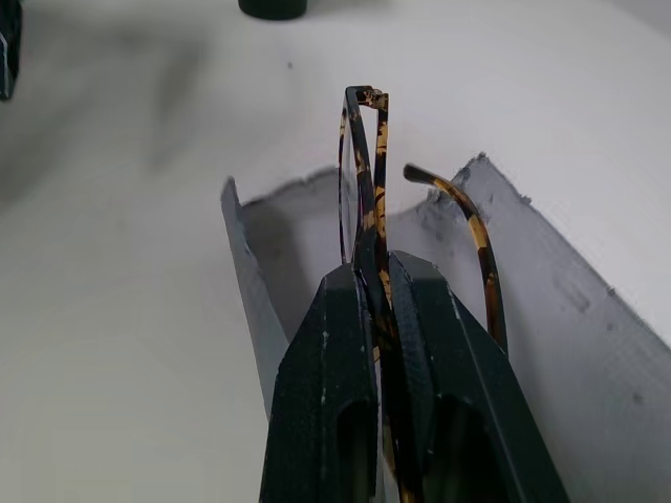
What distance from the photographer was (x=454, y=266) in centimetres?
16.5

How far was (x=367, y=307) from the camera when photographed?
8.0 cm

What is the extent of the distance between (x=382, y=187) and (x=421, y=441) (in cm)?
5.5

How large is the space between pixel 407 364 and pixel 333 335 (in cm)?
1.3

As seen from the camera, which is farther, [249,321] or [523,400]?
[249,321]

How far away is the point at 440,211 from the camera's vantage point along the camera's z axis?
186 millimetres

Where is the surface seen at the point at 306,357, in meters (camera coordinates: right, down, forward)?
(-0.004, 0.017, 0.065)

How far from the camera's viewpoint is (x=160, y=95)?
0.823 feet

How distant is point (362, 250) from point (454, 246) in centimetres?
9.6

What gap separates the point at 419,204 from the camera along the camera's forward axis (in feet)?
0.642

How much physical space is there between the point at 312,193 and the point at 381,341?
131 millimetres

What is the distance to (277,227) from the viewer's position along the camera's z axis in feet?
0.599

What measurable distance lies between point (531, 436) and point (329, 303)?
37 millimetres

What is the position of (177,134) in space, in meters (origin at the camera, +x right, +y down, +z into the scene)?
(-0.083, -0.064, 0.227)

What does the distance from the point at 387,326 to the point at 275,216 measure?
0.395 feet

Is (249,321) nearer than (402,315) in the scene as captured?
No

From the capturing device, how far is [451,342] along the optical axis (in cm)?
6.5

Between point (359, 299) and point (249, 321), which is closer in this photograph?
point (359, 299)

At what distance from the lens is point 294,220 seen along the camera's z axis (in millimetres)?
186

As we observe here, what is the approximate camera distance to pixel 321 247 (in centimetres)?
17.8

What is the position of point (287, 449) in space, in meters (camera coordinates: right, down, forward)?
(-0.006, 0.027, 0.056)
